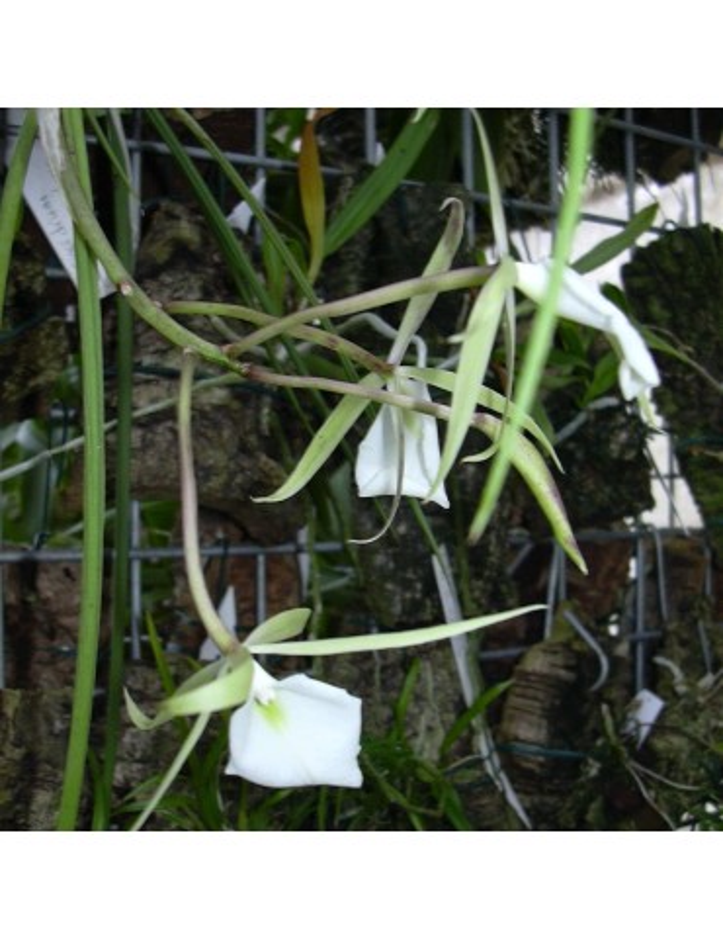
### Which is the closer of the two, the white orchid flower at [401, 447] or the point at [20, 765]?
Closer: the white orchid flower at [401, 447]

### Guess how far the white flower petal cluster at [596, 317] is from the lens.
0.369 m, roughly.

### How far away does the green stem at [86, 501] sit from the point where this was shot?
It's roughly 0.404 m from the lens.

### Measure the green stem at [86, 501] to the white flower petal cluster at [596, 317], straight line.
Just about 0.139 m.

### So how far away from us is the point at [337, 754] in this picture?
About 0.406 m from the camera.

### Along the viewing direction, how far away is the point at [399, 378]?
The camera is 0.420 m from the point at [399, 378].

